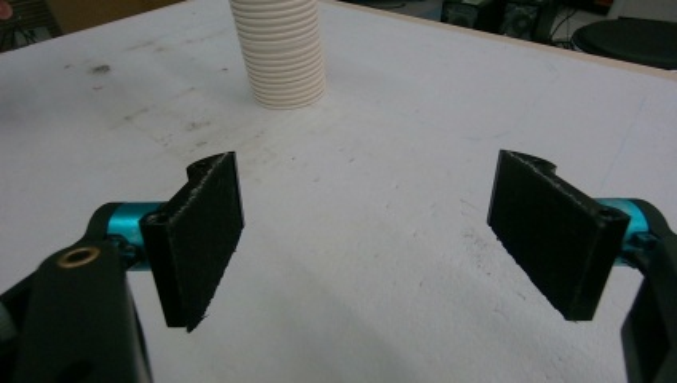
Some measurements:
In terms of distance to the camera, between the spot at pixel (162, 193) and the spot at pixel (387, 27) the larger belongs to the spot at pixel (387, 27).
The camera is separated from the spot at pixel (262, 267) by 7.7 inches.
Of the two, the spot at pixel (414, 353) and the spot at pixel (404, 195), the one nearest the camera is the spot at pixel (414, 353).
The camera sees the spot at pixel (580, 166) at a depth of 9.5 inches.
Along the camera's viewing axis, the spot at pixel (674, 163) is 9.3 inches out.
